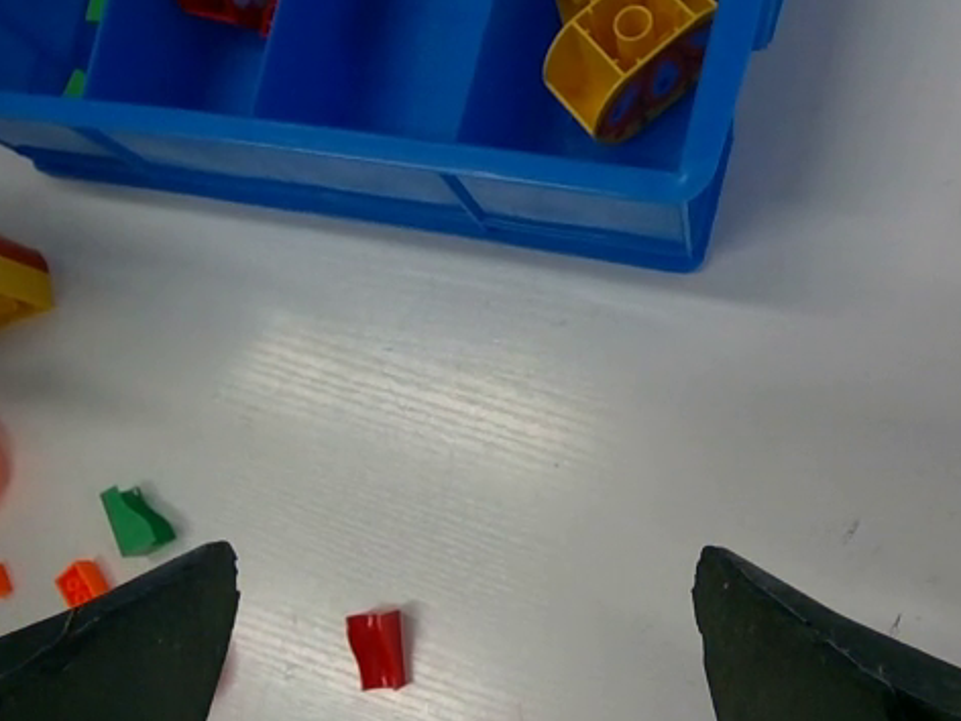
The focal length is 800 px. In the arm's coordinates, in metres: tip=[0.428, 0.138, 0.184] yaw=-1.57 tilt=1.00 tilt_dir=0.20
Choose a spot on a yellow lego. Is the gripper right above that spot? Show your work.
Yellow lego: at (626, 56)
Where the gripper would land: (608, 552)
Offset right in the picture: about 0.015 m
Offset up in the picture: about 0.175 m
Picture right, in the arm's axes = (cos(yaw), sin(yaw)) = (cos(-1.57), sin(-1.57)) = (0.001, -1.000)
Picture up, in the arm's axes = (-sin(yaw), cos(yaw)) = (1.000, 0.001)
Move = offset right * picture right + offset up * picture up = 0.015 * (0.001, -1.000) + 0.175 * (1.000, 0.001) = (0.175, -0.015) m
Target = tip + move = (0.428, 0.138) + (0.175, -0.015) = (0.603, 0.123) m
Distance to move = sqrt(0.175^2 + (-0.015)^2) = 0.176 m
Lined up (within 0.02 m)? 0.176 >= 0.02, so no
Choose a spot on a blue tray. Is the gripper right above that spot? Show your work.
Blue tray: at (389, 102)
Where the gripper would land: (608, 552)
Offset right in the picture: about -0.092 m
Offset up in the picture: about 0.194 m
Picture right, in the arm's axes = (cos(yaw), sin(yaw)) = (cos(-1.57), sin(-1.57)) = (0.001, -1.000)
Picture up, in the arm's axes = (-sin(yaw), cos(yaw)) = (1.000, 0.001)
Move = offset right * picture right + offset up * picture up = -0.092 * (0.001, -1.000) + 0.194 * (1.000, 0.001) = (0.194, 0.092) m
Target = tip + move = (0.428, 0.138) + (0.194, 0.092) = (0.622, 0.230) m
Distance to move = sqrt(0.194^2 + 0.092^2) = 0.215 m
Lined up (within 0.02 m)? 0.215 >= 0.02, so no
